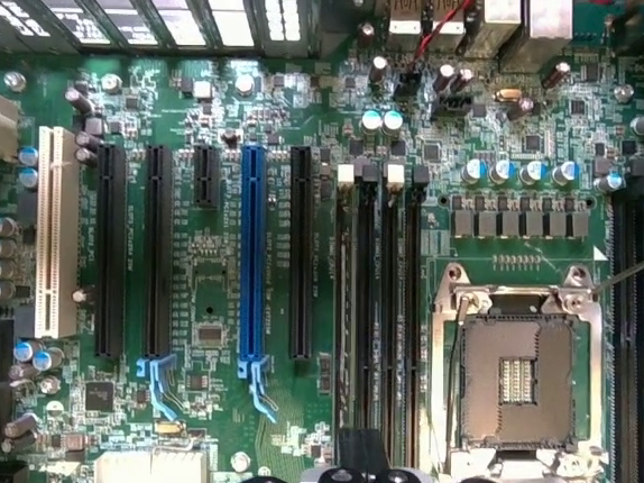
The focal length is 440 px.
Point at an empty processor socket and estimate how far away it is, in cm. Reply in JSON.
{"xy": [520, 376], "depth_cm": 19.4}
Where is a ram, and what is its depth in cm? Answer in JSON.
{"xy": [350, 326], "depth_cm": 19.2}
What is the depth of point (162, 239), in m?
0.186
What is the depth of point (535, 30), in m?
0.169
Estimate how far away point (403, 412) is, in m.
0.192
